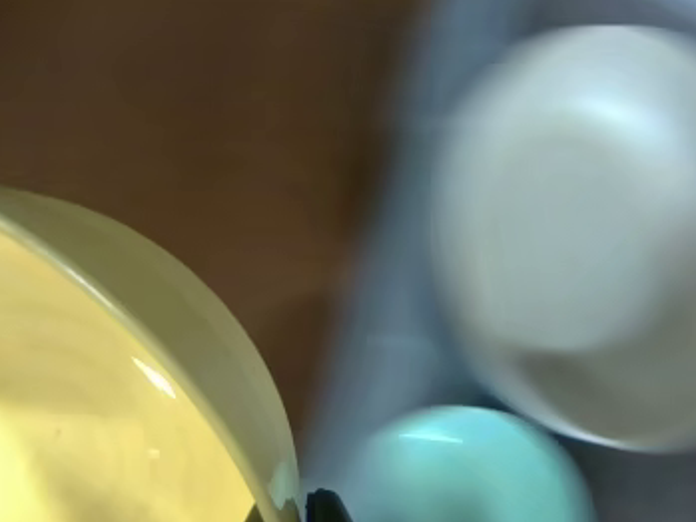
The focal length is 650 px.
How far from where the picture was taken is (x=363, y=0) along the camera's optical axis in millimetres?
387

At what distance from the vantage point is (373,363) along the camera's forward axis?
1.145ft

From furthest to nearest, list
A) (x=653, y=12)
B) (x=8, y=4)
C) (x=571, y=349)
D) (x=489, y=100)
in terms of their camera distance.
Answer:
(x=653, y=12) → (x=489, y=100) → (x=571, y=349) → (x=8, y=4)

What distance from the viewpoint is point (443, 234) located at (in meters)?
0.375

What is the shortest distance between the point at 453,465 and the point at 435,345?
0.066 metres

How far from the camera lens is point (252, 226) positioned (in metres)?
0.342

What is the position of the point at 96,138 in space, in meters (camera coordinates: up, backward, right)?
(0.062, -0.325, -0.128)

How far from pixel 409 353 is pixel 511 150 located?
0.137 m

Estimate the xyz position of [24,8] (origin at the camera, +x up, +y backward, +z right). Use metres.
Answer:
(0.129, -0.325, -0.165)

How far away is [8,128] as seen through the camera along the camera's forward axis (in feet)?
1.026

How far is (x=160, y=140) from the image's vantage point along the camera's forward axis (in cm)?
33.5

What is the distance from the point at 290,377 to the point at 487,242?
138 mm

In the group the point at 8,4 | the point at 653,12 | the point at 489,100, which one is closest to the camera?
the point at 8,4

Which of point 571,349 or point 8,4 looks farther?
point 571,349

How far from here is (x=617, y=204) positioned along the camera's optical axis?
41.1cm

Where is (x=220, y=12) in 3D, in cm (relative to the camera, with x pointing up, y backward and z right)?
(13.6, -35.8, -7.1)

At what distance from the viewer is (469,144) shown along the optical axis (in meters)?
0.390

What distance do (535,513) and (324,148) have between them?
234 millimetres

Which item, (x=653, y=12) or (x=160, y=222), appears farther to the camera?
(x=653, y=12)

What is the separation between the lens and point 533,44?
1.372ft

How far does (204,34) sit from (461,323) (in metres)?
0.213

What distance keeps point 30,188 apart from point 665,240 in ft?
1.192

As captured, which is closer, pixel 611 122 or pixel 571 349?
pixel 571 349
